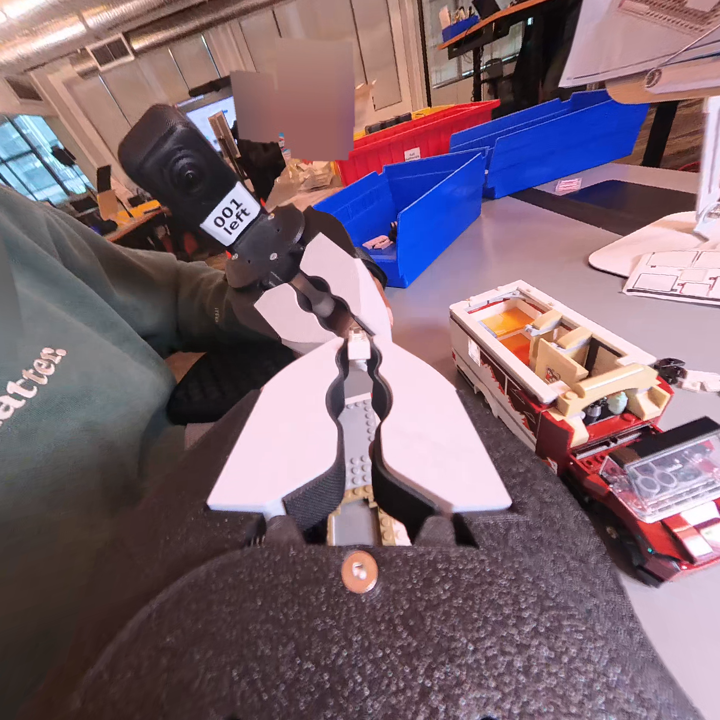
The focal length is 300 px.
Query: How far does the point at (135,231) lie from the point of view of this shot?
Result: 3173 millimetres
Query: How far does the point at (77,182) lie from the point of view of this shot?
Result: 4989 millimetres
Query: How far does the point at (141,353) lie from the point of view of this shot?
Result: 337 millimetres
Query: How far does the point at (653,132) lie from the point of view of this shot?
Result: 1735 millimetres
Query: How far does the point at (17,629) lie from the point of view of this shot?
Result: 159 millimetres
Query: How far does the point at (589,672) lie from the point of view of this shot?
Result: 40 millimetres
